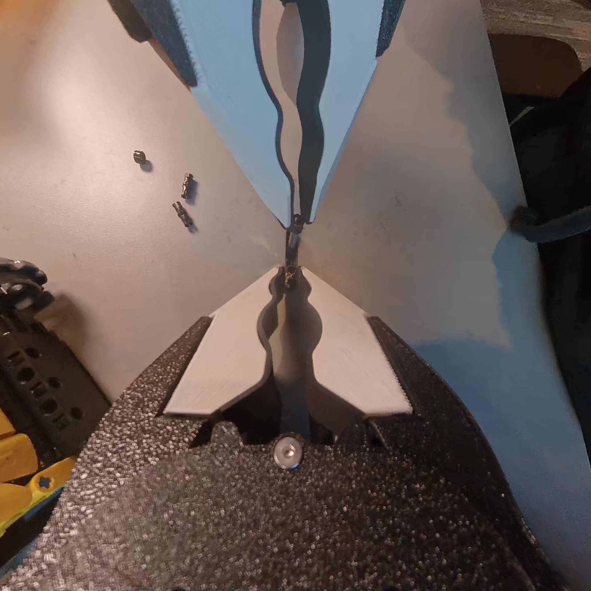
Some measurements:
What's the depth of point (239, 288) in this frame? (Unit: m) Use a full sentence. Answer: From the viewpoint of this photo, point (239, 288) is 0.15 m away.
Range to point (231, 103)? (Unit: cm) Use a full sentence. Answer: Point (231, 103) lies at roughly 8 cm from the camera.
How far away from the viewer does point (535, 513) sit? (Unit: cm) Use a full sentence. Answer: The distance between the lens and point (535, 513) is 14 cm.
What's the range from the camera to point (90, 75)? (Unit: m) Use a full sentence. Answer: The depth of point (90, 75) is 0.17 m.
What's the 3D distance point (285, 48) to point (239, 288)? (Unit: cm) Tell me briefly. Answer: Straight-line distance, point (285, 48) to point (239, 288): 12 cm.
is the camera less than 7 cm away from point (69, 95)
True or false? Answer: false
